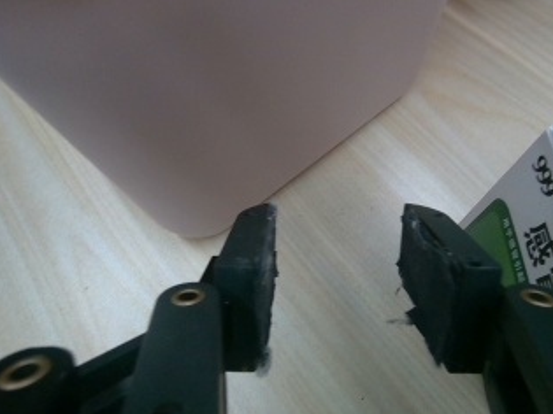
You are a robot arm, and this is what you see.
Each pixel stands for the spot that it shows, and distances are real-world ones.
Between point (223,118) and point (172,244), the distance is 79 mm.
The z-distance from the camera to point (332,258) is 160 mm.
Depth comparison of point (350,46) and point (541,79): the farther is point (541,79).
Looking at point (172,244) and point (223,118), what sits nearer the lens is point (223,118).
